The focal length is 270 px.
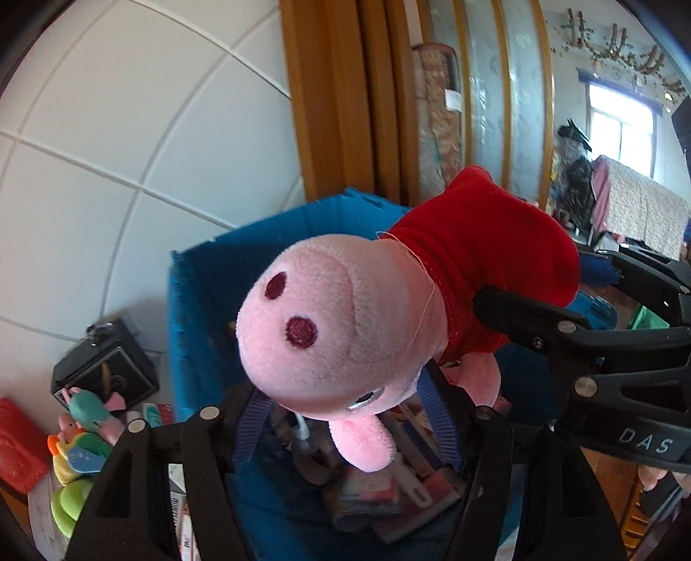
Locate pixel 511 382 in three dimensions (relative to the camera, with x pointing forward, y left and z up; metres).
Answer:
(0.324, -0.251, -0.137)

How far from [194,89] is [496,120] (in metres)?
1.257

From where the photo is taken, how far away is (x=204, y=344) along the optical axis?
289mm

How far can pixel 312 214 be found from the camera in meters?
0.537

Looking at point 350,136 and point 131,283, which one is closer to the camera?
point 131,283

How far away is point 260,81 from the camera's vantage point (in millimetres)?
520

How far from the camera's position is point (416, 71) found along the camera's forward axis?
2.435ft

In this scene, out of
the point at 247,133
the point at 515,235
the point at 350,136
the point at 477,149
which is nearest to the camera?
the point at 515,235

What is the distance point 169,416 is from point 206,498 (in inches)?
22.41

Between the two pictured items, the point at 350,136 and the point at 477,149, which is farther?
the point at 477,149

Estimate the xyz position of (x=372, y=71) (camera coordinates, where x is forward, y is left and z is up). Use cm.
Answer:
(58.7, -8.5, 65.7)

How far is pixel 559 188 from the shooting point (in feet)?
7.924

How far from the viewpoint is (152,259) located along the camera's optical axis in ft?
1.733

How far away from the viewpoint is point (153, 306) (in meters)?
0.565

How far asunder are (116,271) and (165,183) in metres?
0.243

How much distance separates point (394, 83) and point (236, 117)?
1.656 ft

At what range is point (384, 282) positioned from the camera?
80 millimetres

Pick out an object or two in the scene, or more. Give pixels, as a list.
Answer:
- big blue fabric bin [203,311]
- red plastic bear-face case [17,449]
- table [41,505]
- lime-green soft toy [69,501]
- metal clasp [101,329]
